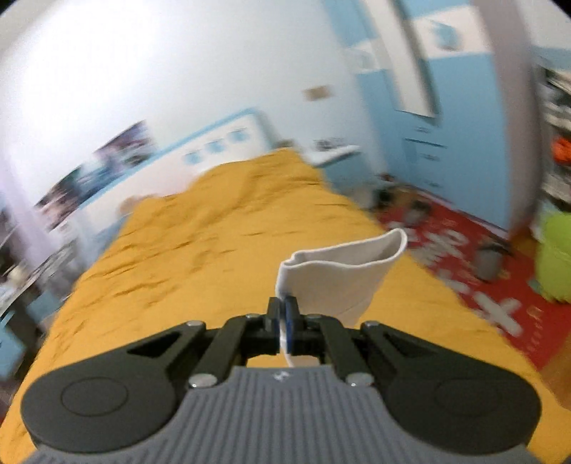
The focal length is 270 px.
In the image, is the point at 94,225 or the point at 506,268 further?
the point at 94,225

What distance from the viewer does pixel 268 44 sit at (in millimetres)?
1473

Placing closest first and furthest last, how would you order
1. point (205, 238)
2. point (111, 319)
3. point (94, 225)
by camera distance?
1. point (111, 319)
2. point (205, 238)
3. point (94, 225)

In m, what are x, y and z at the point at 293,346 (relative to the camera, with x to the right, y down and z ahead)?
(0.004, 0.040, 0.096)

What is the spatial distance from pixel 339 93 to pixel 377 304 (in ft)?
5.612

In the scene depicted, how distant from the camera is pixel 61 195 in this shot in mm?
1597

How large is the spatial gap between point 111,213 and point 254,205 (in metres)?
1.281

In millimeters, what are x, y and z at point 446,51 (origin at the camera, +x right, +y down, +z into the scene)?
(702, -808, 766)

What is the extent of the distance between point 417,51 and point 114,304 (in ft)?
5.969

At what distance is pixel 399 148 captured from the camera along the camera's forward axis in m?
1.628

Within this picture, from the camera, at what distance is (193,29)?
1.326m

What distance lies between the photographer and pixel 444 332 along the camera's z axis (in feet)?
1.220

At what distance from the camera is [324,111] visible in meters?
1.739

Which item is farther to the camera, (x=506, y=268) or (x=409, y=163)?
(x=409, y=163)

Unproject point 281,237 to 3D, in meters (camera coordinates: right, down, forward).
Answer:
(-0.005, -0.010, 0.859)

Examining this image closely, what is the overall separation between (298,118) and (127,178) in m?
1.292

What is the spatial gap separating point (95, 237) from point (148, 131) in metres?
0.805

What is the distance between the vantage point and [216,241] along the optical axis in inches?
40.83

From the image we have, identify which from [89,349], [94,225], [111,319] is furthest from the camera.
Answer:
[94,225]

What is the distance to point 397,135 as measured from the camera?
156.0 centimetres

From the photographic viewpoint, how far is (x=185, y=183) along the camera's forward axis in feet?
5.652

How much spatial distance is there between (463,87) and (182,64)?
65.79 inches

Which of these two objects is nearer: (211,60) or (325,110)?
(211,60)
